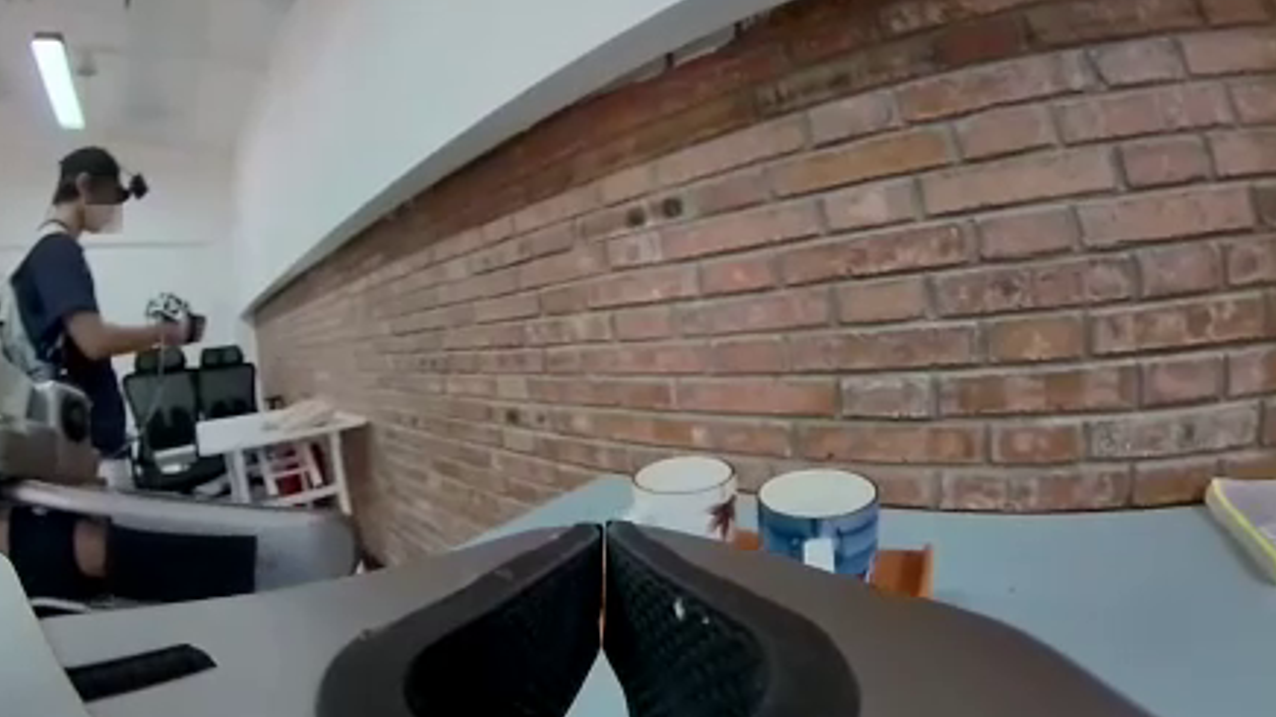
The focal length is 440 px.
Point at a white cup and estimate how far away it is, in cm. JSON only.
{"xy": [689, 496], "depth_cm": 27.8}
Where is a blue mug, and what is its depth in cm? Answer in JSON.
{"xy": [820, 522], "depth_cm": 21.9}
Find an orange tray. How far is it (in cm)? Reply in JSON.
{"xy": [905, 575], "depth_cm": 25.4}
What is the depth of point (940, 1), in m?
0.39
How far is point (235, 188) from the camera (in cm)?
311.9
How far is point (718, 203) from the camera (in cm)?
61.3
